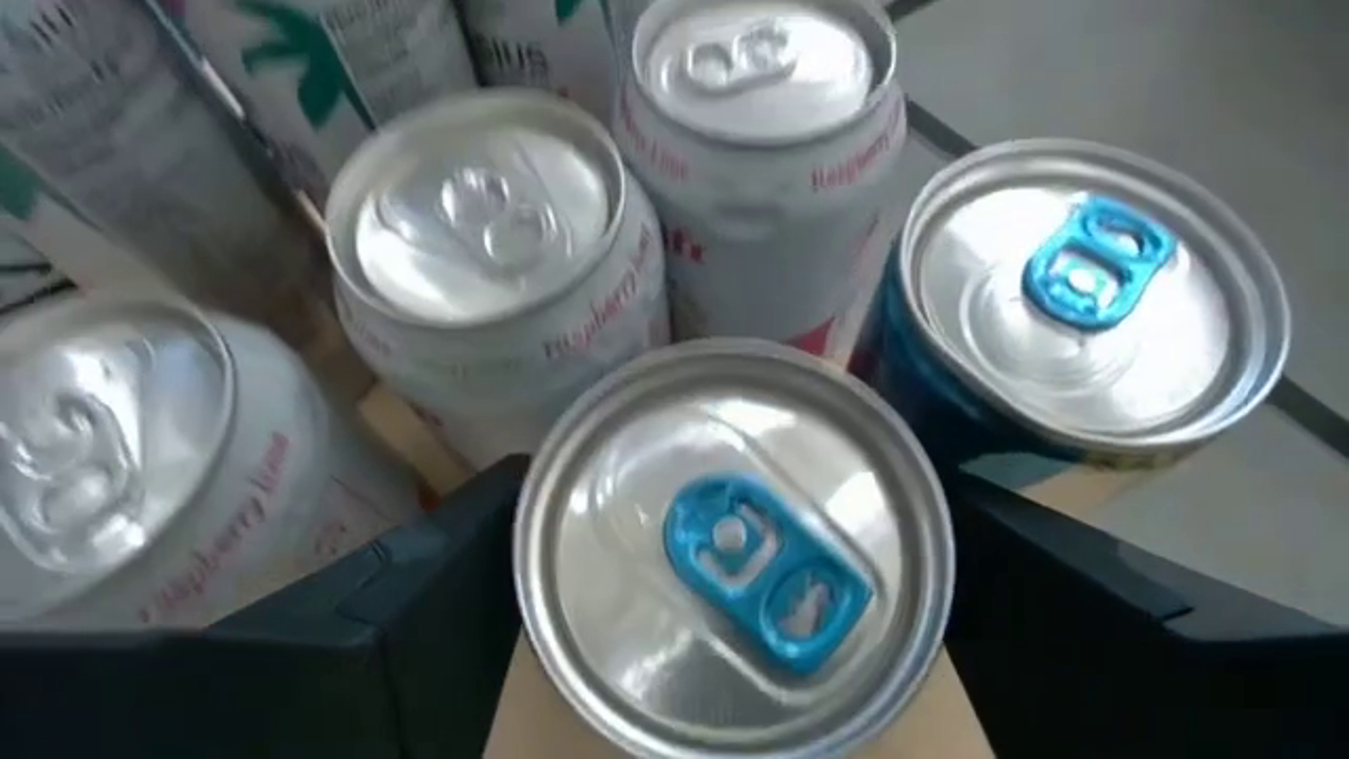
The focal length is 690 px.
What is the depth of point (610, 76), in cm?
18.8
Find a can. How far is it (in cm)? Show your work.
Position in the image: (738, 555)
Edges: (515, 551), (951, 545)
Span in pixels = sqrt((951 - 515)**2 + (551 - 545)**2) = 436 px
True span ~ 5.1 cm
Distance from the camera = focal length * true span / span in pixels = 690 * 5.1 / 436 = 8.1 cm
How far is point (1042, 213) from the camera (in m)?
0.12
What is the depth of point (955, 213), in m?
0.12
